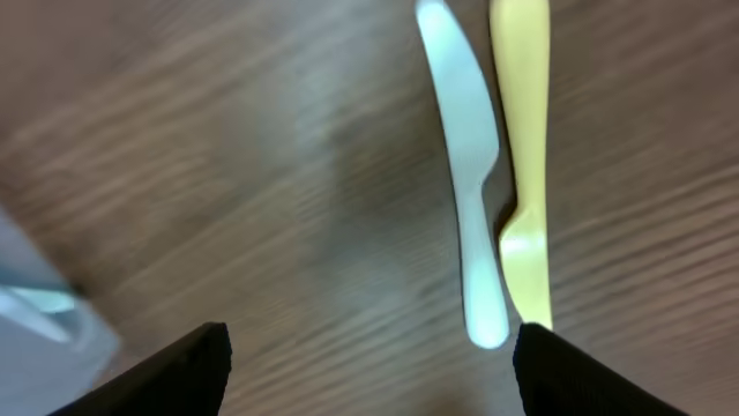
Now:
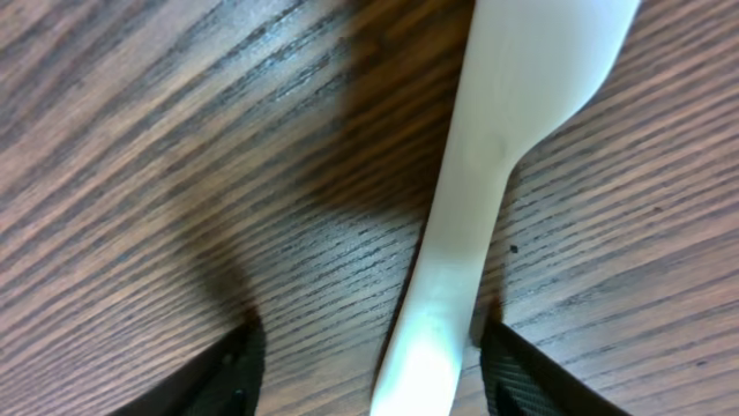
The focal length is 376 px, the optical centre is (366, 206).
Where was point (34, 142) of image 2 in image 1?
[295, 175]
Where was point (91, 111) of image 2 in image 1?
[321, 165]
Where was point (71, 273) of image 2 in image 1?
[284, 232]
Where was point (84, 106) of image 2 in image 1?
[319, 164]
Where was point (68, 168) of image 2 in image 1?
[304, 186]
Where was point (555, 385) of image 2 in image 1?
on the gripper
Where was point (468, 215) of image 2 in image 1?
[458, 216]
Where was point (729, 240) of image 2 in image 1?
[570, 236]
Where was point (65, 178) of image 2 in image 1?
[300, 190]
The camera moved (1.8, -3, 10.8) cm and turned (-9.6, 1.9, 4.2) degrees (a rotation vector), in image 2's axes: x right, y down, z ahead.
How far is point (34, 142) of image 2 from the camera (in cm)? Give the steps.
Same point in image 1: (295, 175)
Lens distortion: small
With the camera's turn undone = (295, 175) rotated by (9.6, -1.9, -4.2) degrees = (275, 116)
Shift in x = 275 - 34 = 241 px
Pixels from centre = 275 - 366 = -91 px
Depth = (focal length * move right - pixels from centre * move ahead) / shift = (376 * 1.8 - (-91) * 10.8) / 241 = (676.8 - (-982.8)) / 241 = 1659.6 / 241 = 6.9 cm
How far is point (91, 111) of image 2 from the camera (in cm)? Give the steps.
Same point in image 1: (321, 165)
Lens distortion: small
With the camera's turn undone = (321, 165) rotated by (9.6, -1.9, -4.2) degrees = (301, 103)
Shift in x = 301 - 91 = 210 px
Pixels from centre = 301 - 366 = -65 px
Depth = (focal length * move right - pixels from centre * move ahead) / shift = (376 * 1.8 - (-65) * 10.8) / 210 = (676.8 - (-702)) / 210 = 1378.8 / 210 = 6.6 cm
